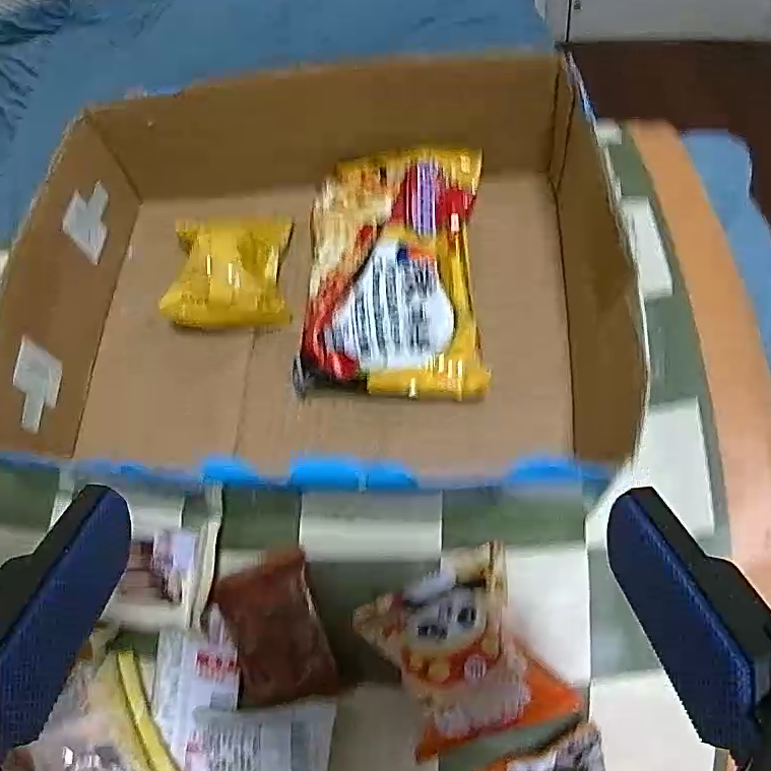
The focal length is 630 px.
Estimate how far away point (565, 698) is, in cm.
24.9
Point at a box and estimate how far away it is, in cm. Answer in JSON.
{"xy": [85, 378], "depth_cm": 39.6}
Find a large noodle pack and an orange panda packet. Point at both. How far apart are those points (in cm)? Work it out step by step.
Large noodle pack: pixel (390, 322), depth ≈ 35.2 cm
Orange panda packet: pixel (474, 680), depth ≈ 25.3 cm
Offset across the image ≈ 16.9 cm
Depth offset = 35.2 - 25.3 = 9.9 cm
Total distance = √(offset across the image² + depth offset²) = √(16.9² + 9.9²) = 19.6 cm
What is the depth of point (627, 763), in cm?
24.0
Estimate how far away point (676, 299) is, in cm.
34.8
